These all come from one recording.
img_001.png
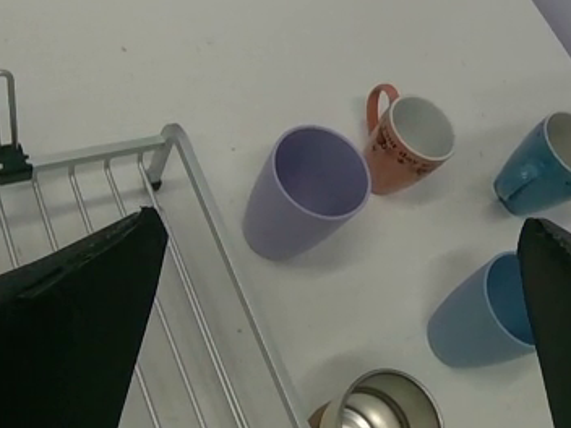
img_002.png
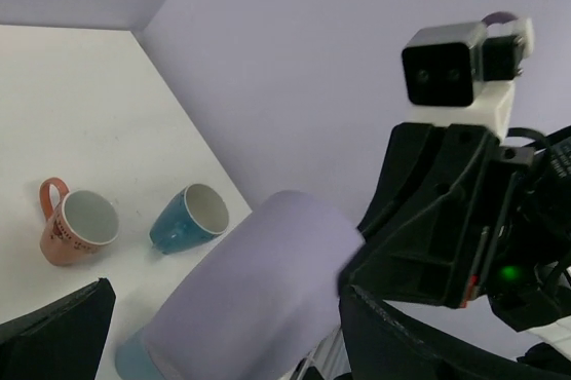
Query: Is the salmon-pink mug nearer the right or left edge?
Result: left
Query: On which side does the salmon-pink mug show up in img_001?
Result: right
